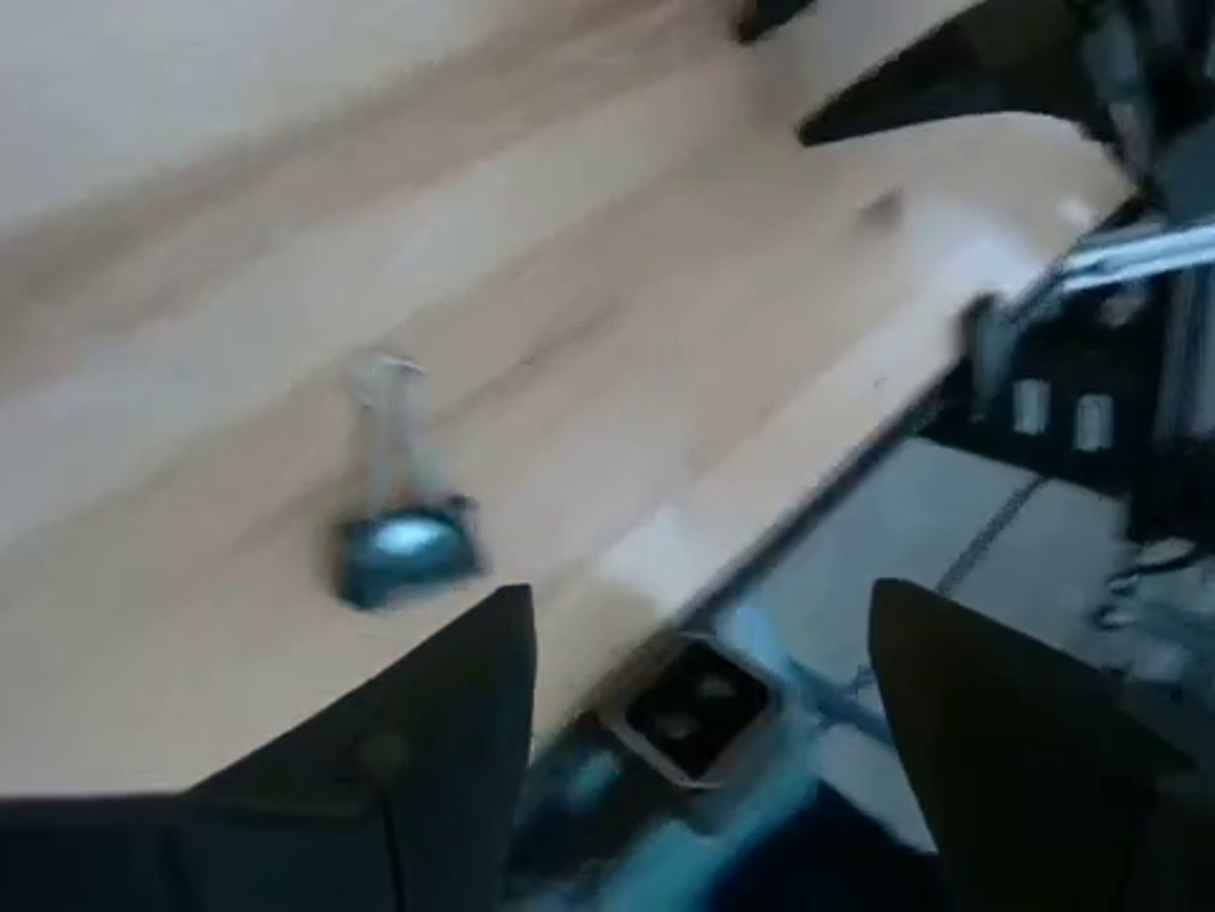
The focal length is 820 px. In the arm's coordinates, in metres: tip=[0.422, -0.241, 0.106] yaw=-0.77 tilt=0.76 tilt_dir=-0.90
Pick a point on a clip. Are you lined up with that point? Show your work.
Clip: at (396, 507)
Where the gripper would land, going straight down: (346, 409)
Gap right in the picture ~ 0.007 m
Gap up in the picture ~ -0.026 m
Picture right, in the arm's axes = (cos(yaw), sin(yaw)) = (cos(-0.77), sin(-0.77)) = (0.718, -0.696)
Picture up, in the arm's axes = (-sin(yaw), cos(yaw)) = (0.696, 0.718)
Move = gap right * picture right + gap up * picture up = 0.007 * (0.718, -0.696) + (-0.026) * (0.696, 0.718) = (-0.013, -0.024) m
Goal = tip + move = (0.422, -0.241) + (-0.013, -0.024) = (0.409, -0.265) m
Distance to move = sqrt((-0.013)**2 + (-0.024)**2) = 0.027 m
Lined up (within 0.02 m)? 0.027 >= 0.02, so no
